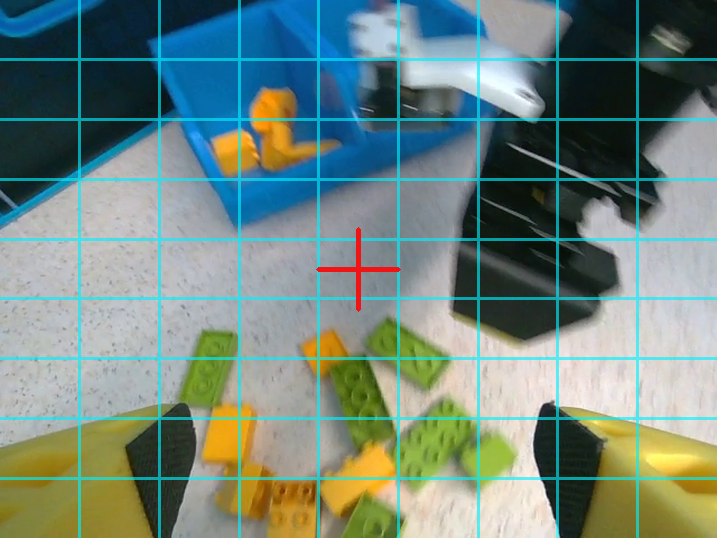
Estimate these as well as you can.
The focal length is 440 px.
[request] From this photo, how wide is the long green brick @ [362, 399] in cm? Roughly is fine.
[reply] 3
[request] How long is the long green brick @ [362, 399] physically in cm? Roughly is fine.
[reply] 6
